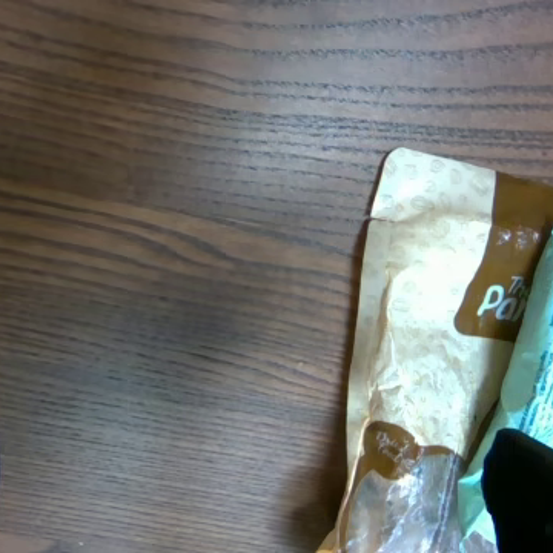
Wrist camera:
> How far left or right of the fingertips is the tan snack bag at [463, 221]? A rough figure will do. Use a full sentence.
To line the gripper up with the tan snack bag, it needs to move 9 cm right.
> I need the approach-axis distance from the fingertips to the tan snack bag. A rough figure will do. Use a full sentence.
The forward offset of the tan snack bag from the gripper's fingertips along the approach axis is 11 cm.
